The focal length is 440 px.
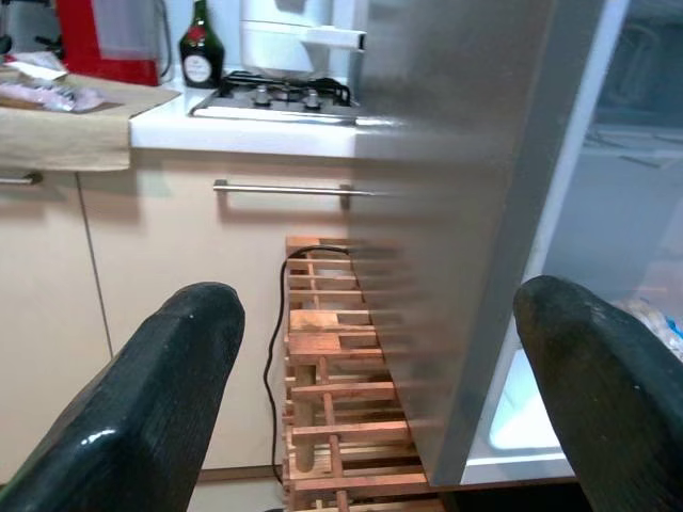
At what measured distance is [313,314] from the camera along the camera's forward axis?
467 millimetres

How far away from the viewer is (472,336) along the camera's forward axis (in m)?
0.23

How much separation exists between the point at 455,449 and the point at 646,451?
232 millimetres

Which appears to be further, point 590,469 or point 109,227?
point 109,227

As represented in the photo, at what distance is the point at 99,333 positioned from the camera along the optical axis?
0.69 meters

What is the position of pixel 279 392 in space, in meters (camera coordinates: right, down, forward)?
(-0.120, 0.245, 0.787)

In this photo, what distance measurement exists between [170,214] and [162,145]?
10.2cm

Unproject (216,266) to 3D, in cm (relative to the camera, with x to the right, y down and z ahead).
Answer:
(-19.8, 1.4, 66.3)

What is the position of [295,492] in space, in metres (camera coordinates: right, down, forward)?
(-0.034, 0.157, 0.288)

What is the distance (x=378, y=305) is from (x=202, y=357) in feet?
1.22

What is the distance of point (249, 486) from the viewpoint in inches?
35.68

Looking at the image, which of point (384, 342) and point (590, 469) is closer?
point (590, 469)

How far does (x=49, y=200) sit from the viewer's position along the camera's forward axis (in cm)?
58.3

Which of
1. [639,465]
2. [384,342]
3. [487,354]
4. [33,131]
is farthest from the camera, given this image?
[33,131]

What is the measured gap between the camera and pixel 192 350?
7.2 centimetres

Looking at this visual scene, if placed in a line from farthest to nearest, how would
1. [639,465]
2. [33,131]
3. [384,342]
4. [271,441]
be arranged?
[271,441], [33,131], [384,342], [639,465]

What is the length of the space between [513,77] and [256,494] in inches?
37.17

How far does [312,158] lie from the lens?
60.4 cm

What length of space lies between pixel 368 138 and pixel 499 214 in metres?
0.32

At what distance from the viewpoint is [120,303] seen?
0.67 m

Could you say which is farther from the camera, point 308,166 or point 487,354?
point 308,166

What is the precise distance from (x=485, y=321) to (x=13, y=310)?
0.72 m

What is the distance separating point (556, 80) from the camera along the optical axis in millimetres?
174
